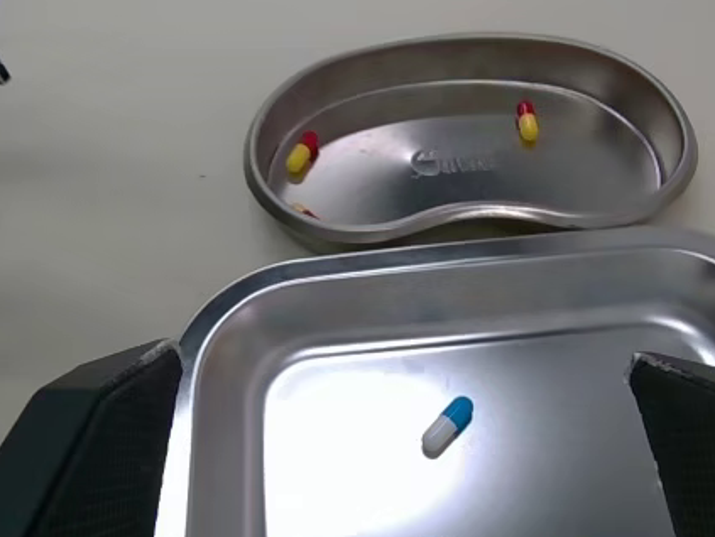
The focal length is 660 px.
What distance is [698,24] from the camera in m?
0.35

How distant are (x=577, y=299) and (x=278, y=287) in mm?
107

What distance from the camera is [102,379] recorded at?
0.255 ft

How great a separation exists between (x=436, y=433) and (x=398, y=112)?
0.16 m

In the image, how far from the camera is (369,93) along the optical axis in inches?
12.40

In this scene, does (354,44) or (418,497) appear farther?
(354,44)

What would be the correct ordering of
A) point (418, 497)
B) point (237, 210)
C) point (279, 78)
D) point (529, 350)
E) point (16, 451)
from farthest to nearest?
point (279, 78) → point (237, 210) → point (529, 350) → point (418, 497) → point (16, 451)

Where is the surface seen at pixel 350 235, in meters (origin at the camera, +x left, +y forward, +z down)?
(0.003, 0.247, -0.012)

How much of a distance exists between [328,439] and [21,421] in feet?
0.53

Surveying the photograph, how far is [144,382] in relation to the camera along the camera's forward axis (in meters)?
0.08

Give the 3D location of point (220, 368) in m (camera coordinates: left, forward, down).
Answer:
(0.047, 0.224, 0.034)

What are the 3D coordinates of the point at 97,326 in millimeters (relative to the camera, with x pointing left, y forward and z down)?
(103, 259, 23)

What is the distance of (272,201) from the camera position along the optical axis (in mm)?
261

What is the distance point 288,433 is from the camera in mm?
225

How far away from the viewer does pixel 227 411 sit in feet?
0.72

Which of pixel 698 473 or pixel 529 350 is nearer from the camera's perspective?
pixel 698 473

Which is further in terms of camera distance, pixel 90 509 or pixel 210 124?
pixel 210 124

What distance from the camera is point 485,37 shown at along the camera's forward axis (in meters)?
0.31

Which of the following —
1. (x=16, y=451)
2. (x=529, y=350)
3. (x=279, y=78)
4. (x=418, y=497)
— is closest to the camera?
(x=16, y=451)

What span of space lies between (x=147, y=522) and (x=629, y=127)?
270 millimetres

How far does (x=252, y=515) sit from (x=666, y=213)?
0.20 metres

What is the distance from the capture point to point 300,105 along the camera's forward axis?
1.022 ft
